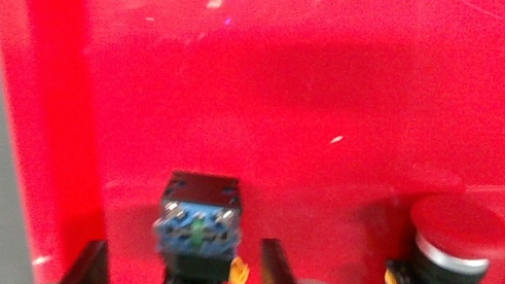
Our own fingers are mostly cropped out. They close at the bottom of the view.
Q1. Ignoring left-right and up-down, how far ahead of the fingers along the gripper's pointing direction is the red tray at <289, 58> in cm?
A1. 1.1 cm.

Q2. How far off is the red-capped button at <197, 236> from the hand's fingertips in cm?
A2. 1.7 cm.

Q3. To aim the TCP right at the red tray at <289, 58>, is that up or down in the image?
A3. Up.

